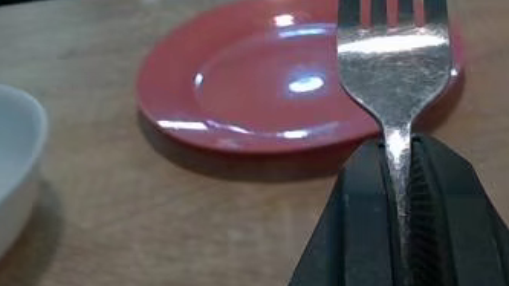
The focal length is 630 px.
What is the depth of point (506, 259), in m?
0.079
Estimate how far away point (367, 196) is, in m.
0.086
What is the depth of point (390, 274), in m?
0.074
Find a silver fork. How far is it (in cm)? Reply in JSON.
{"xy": [395, 65], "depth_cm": 12.9}
